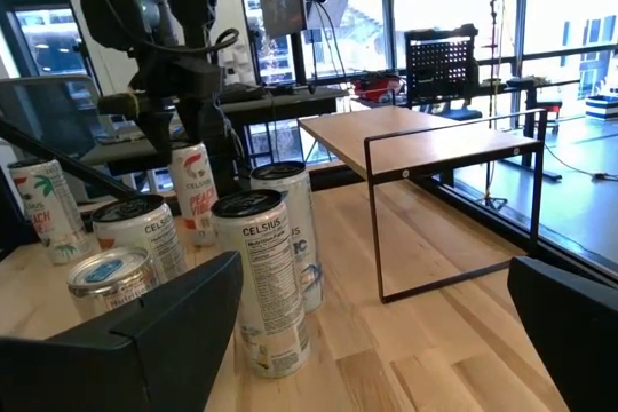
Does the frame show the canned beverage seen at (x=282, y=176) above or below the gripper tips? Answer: above
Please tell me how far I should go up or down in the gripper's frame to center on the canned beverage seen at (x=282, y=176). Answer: down 3.9 cm
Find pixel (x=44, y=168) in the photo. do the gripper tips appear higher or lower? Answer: lower
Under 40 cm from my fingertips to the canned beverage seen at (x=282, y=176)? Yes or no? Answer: yes
